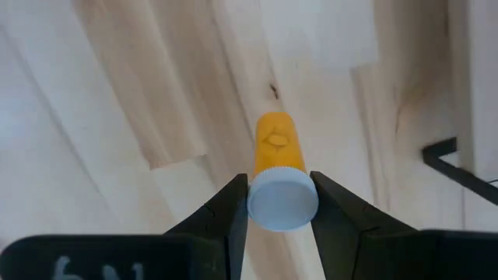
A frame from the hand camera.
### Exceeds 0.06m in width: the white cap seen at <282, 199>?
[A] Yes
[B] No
[B] No

